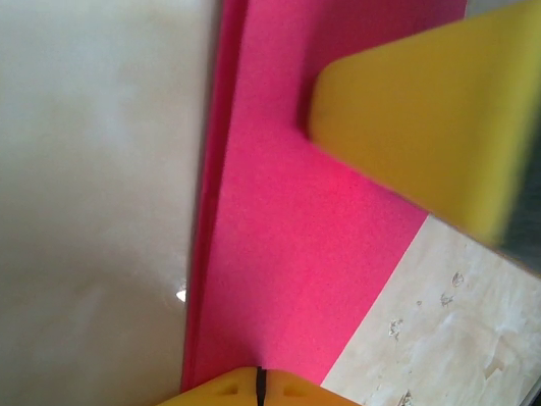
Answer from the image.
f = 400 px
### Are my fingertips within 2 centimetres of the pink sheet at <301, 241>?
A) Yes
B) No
B

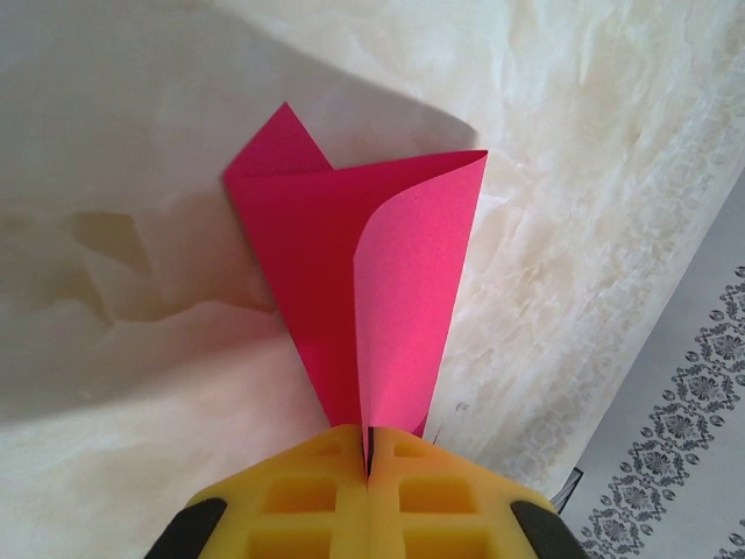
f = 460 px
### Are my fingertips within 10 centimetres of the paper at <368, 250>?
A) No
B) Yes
B

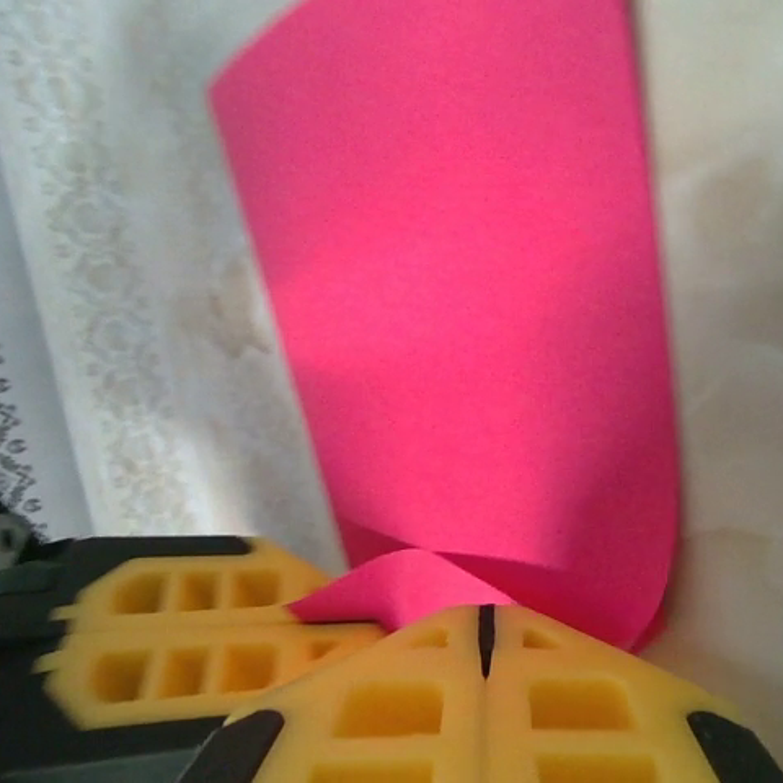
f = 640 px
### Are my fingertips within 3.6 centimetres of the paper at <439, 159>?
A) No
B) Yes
A

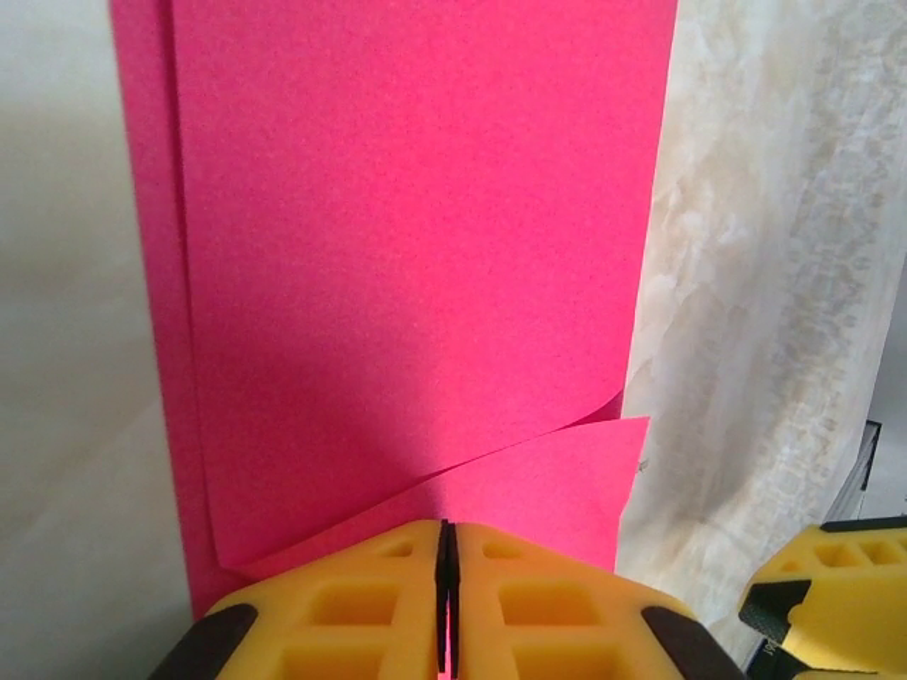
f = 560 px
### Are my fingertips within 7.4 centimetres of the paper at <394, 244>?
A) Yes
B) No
A

